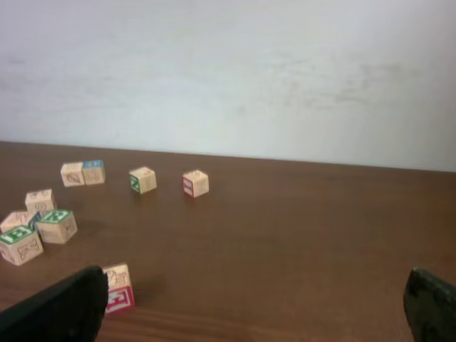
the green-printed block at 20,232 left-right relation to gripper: left
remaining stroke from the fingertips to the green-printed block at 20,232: 219 millimeters
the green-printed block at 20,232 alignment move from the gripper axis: 274 millimeters to the left / 142 millimeters down
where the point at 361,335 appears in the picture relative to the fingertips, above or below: below
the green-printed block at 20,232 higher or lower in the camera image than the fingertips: higher
